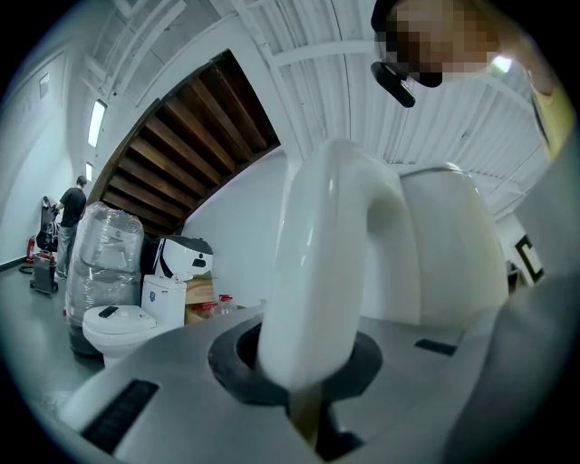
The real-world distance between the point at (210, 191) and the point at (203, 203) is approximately 0.39 meters.
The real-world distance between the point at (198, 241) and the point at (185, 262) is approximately 0.28 meters.
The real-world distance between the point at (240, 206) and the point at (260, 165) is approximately 0.71 meters.
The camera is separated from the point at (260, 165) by 1.90 meters.
